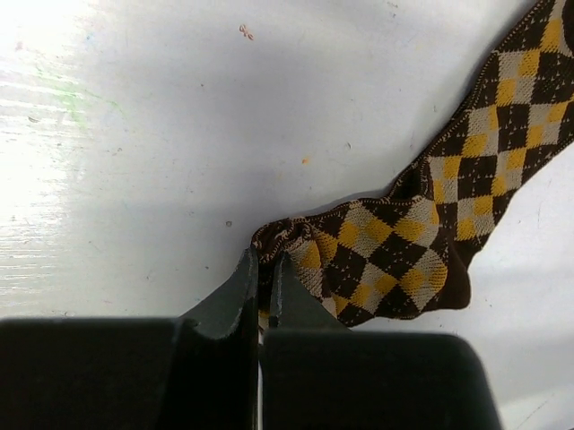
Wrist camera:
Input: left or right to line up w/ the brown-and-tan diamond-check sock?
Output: right
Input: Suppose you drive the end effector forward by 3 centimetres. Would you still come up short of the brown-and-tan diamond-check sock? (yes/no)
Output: no
